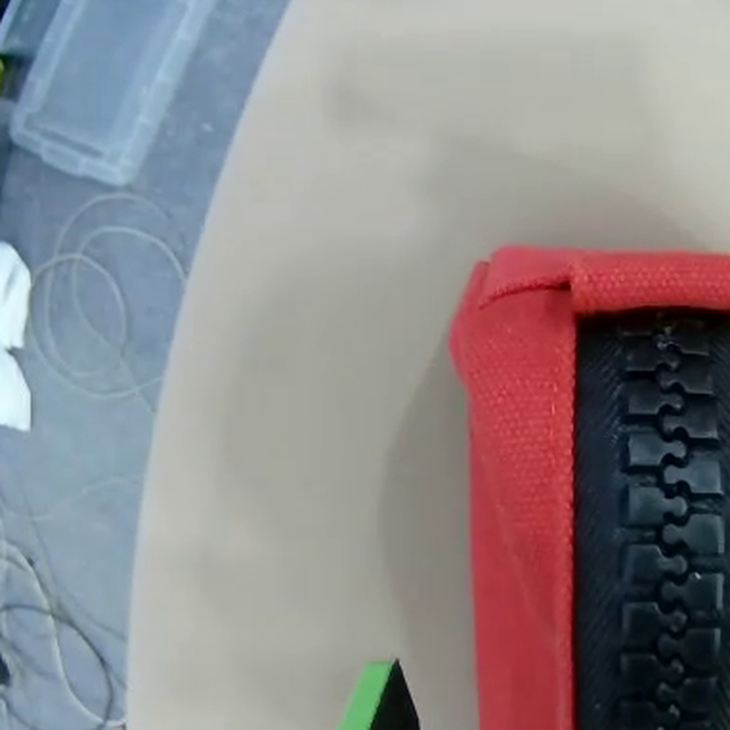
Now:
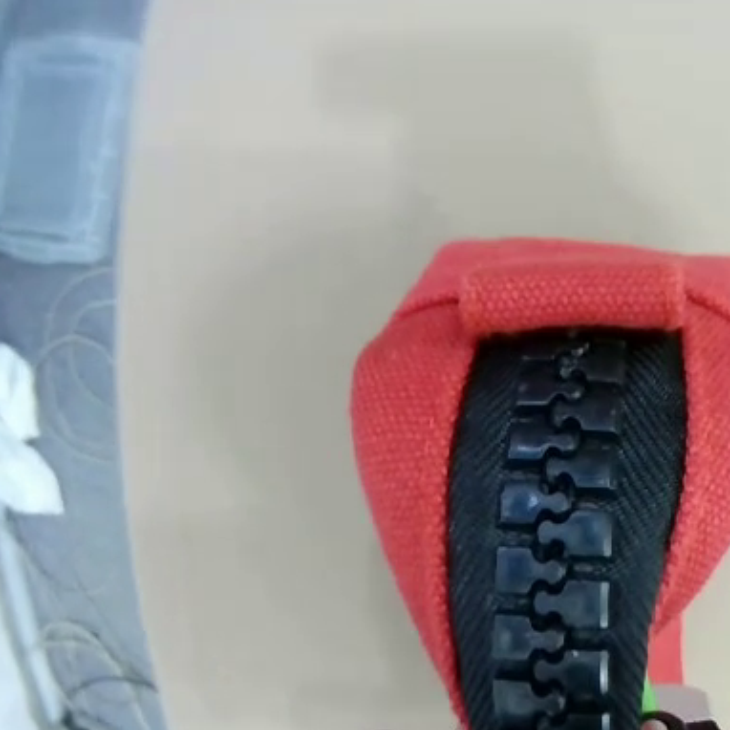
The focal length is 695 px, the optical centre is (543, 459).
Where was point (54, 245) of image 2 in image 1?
[86, 158]
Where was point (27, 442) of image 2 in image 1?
[9, 351]
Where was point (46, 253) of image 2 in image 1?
[76, 163]
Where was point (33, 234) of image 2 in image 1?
[68, 140]
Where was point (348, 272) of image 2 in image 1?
hidden
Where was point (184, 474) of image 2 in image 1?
[215, 482]
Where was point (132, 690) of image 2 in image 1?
[54, 626]
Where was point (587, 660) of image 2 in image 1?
moved
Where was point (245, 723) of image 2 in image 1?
out of view
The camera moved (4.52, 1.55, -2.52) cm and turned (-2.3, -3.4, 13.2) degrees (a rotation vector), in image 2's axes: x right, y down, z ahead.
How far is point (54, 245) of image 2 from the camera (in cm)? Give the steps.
Match in image 1: (86, 158)
Lens distortion: too large to triangulate
Depth ≈ 94.1 cm
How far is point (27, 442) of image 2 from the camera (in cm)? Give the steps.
Match in image 1: (9, 351)
Lens distortion: too large to triangulate
Depth ≈ 106.0 cm
